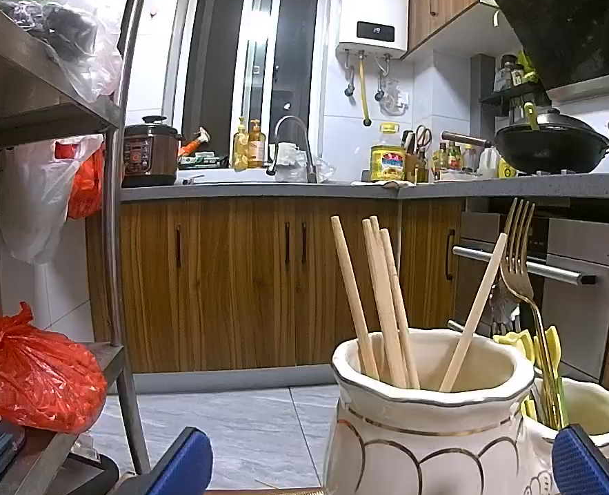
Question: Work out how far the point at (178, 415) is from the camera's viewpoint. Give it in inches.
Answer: The camera is 54.4in from the point at (178, 415).

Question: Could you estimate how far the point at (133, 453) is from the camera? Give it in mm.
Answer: Depth: 749mm.

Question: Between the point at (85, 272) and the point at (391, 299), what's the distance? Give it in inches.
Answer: Looks like 60.5in.

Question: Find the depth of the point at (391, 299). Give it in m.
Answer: Roughly 0.196m.

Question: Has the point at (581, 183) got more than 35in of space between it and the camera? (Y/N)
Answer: N

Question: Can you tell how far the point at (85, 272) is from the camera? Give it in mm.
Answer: The camera is 1459mm from the point at (85, 272).

